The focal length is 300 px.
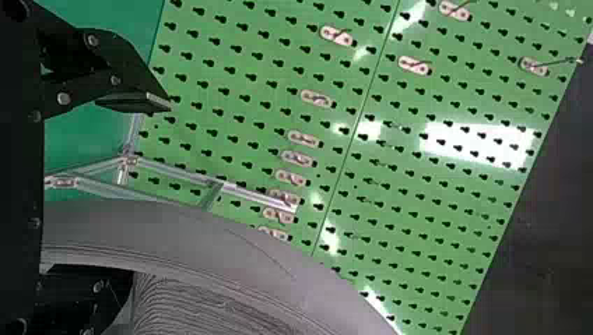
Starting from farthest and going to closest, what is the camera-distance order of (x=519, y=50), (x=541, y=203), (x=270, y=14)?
(x=541, y=203) → (x=519, y=50) → (x=270, y=14)

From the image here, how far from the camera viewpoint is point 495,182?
0.763 m

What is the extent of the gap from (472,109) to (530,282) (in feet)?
2.209

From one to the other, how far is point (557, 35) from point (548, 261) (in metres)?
0.699

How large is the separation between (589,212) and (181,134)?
1254 millimetres

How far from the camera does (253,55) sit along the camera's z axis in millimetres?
686

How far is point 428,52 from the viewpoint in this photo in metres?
0.707

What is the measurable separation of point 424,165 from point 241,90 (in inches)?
18.47

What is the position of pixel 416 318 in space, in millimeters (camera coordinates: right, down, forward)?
(315, 391, 784)

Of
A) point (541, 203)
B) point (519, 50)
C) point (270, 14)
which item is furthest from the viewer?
point (541, 203)

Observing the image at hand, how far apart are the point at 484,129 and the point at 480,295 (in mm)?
577

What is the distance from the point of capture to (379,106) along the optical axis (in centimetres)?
69.8

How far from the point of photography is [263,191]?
0.730 m

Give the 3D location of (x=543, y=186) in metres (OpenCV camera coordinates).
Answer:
(0.768, 0.051, 0.927)

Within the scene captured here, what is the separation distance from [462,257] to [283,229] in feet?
1.558

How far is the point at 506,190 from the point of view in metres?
0.766

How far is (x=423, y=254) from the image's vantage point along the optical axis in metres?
0.768

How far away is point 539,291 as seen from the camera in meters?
0.992

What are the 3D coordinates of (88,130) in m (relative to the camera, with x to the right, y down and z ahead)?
(-0.374, -0.071, 0.542)

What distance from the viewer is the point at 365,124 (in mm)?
707

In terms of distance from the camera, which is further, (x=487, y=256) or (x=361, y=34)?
(x=487, y=256)

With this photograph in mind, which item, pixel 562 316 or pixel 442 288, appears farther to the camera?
pixel 562 316
